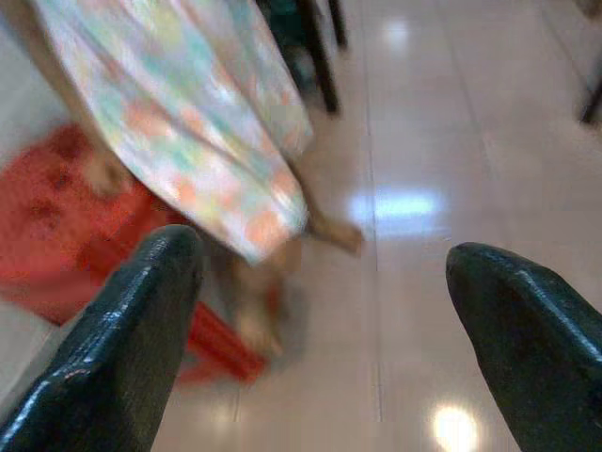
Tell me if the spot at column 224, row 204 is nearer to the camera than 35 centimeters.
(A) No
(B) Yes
A
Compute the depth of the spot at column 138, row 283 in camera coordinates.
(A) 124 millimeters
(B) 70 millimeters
B
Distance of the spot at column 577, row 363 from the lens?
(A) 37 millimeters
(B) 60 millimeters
B
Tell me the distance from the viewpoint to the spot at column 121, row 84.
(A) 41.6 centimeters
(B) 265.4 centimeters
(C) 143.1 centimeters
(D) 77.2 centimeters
A
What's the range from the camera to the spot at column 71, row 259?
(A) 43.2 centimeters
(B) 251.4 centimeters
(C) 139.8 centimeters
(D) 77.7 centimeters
A
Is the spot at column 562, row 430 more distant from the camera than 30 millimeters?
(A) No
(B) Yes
B
